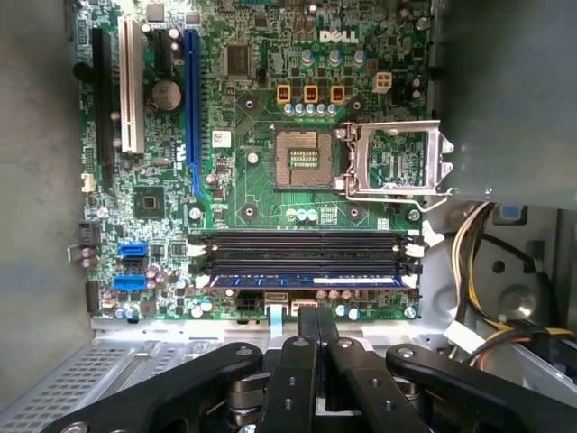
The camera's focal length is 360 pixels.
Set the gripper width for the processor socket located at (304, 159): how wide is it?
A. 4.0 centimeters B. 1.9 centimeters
A
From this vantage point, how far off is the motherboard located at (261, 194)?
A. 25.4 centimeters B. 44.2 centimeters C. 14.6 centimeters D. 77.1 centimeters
A
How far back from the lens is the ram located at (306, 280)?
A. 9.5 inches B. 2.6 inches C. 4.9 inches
A
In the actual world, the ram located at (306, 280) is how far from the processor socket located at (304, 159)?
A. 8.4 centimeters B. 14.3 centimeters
A
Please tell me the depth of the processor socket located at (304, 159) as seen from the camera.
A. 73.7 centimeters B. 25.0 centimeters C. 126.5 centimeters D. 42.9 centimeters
B
